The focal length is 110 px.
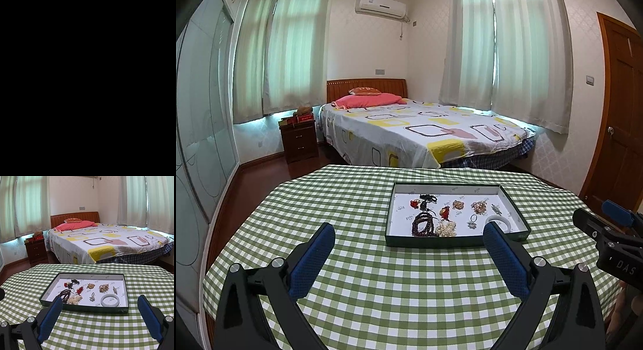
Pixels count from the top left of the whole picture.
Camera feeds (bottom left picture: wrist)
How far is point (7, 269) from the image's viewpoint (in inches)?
79.86

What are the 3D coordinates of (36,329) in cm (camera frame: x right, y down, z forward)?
(-4.1, 5.0, 6.4)

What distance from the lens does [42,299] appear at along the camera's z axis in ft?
1.263

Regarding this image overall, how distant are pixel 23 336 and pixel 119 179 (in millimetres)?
2510

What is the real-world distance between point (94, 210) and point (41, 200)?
1.528 metres

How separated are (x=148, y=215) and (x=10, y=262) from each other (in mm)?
3155

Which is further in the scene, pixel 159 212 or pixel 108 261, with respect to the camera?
pixel 159 212

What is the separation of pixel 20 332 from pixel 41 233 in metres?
2.406

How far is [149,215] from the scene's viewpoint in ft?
4.713

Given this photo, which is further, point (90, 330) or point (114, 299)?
point (114, 299)

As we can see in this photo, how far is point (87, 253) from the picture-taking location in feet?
2.327

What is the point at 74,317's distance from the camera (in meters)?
0.321

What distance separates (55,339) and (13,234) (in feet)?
8.092

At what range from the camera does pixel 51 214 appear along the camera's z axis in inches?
92.45

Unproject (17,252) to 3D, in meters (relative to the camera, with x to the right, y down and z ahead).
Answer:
(-1.733, -0.272, 2.228)

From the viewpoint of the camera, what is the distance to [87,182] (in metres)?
2.400

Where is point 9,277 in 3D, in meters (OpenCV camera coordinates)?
(-1.575, 0.250, 1.702)

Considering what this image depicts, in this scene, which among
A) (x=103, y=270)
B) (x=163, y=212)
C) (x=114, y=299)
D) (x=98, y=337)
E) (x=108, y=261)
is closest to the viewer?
(x=98, y=337)

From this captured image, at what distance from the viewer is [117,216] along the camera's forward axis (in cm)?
219.2

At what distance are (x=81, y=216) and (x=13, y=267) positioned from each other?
7.087 feet

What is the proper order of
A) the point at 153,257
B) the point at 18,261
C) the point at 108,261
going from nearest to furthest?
the point at 108,261, the point at 153,257, the point at 18,261

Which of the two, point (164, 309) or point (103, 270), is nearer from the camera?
point (164, 309)

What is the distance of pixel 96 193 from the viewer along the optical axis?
2.630 metres
